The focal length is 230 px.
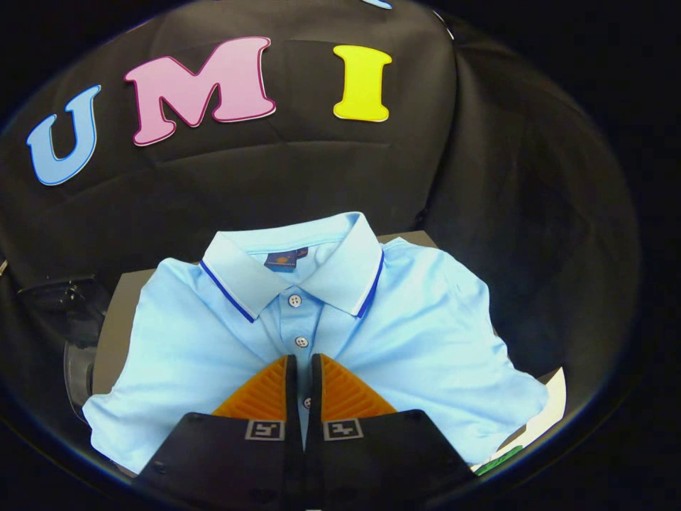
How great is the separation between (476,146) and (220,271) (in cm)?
83.1

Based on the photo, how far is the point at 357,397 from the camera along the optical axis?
0.091m

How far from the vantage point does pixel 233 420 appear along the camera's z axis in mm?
58

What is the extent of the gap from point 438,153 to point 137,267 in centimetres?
123.9

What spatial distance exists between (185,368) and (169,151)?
2.073ft

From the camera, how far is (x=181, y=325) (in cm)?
15.3

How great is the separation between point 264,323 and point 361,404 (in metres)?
0.118

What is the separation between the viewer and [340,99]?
0.515 metres

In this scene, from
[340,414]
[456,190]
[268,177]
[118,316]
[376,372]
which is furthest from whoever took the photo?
[456,190]

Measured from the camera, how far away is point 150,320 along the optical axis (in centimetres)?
14.6

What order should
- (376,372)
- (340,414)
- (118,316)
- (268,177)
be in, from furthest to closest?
(268,177) > (118,316) > (376,372) > (340,414)

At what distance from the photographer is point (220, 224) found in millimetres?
686

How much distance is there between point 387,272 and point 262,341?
13.8 cm

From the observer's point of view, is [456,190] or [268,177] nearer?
[268,177]

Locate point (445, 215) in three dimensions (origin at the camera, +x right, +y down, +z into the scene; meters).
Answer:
(0.428, -0.185, 0.859)

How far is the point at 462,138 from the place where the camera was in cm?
62.2

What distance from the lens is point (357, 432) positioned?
58mm

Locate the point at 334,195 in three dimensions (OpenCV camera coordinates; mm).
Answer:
(-16, -234, 771)

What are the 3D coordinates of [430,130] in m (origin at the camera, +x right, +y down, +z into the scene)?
(0.329, -0.487, 0.646)

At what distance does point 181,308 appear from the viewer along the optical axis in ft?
0.541

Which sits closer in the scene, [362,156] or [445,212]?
[362,156]

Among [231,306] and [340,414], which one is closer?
[340,414]

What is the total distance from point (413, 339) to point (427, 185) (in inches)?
32.98
